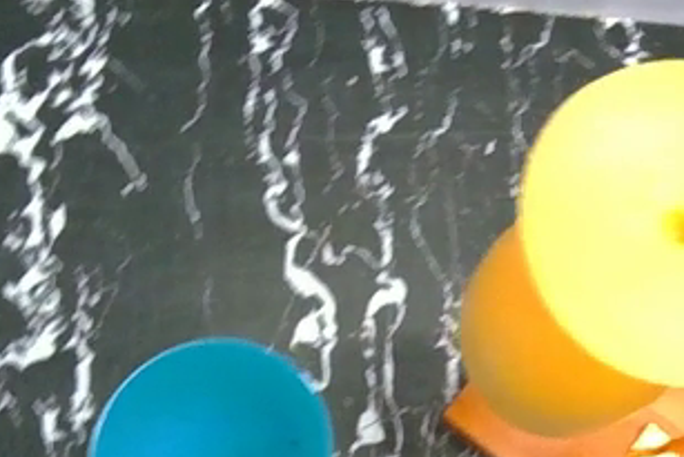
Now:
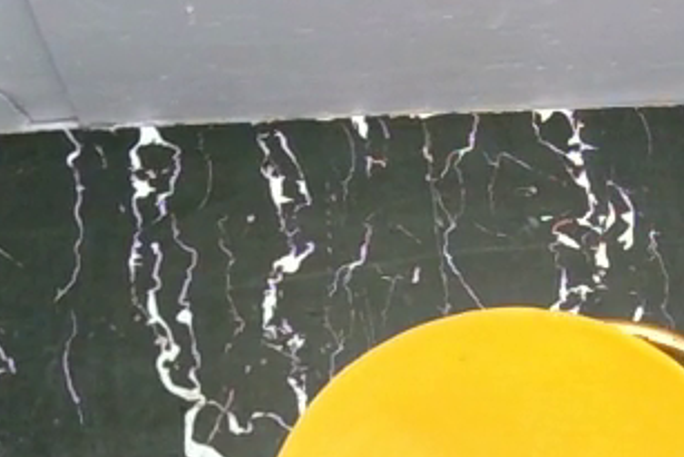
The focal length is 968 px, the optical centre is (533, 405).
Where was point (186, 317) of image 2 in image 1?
[292, 159]
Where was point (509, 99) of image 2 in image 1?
[581, 4]
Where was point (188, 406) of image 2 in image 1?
[290, 236]
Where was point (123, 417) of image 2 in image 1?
[234, 239]
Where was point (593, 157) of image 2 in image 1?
hidden
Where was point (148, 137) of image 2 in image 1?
out of view
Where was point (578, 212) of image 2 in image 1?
hidden
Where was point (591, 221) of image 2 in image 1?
hidden
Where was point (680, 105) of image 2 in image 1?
out of view
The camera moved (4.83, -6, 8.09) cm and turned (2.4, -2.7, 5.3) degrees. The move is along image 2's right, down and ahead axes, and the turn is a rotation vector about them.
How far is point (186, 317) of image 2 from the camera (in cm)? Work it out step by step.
Same point in image 1: (292, 159)
Lens distortion: small
Without the rotation = (292, 159) rotated by (-2.4, 2.7, -5.3) degrees = (323, 225)
Shift in x = 323 - 186 = 137 px
Pixels from centre = 323 - 533 = -210 px
Depth = (focal length * move right - pixels from centre * move ahead) / shift = (968 * 4.83 - (-210) * 8.09) / 137 = (4675.44 - (-1698.9)) / 137 = 6374.34 / 137 = 46.5 cm
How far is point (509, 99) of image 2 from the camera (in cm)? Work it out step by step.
Same point in image 1: (581, 4)
Lens distortion: small
Without the rotation = (581, 4) rotated by (-2.4, 2.7, -5.3) degrees = (591, 45)
Shift in x = 591 - 509 = 82 px
Pixels from centre = 591 - 533 = 58 px
Depth = (focal length * move right - pixels from centre * move ahead) / shift = (968 * 4.83 - 58 * 8.09) / 82 = (4675.44 - 469.22) / 82 = 4206.22 / 82 = 51.3 cm
